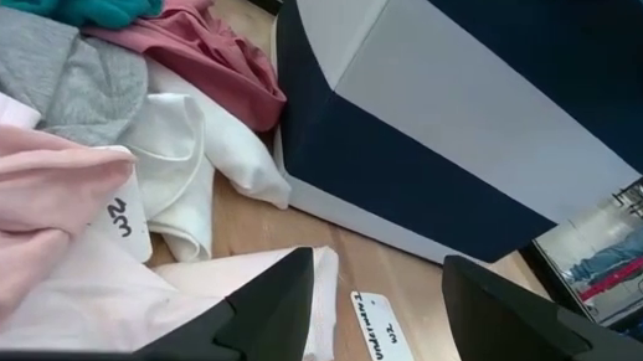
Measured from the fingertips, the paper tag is 15.7 centimetres away.
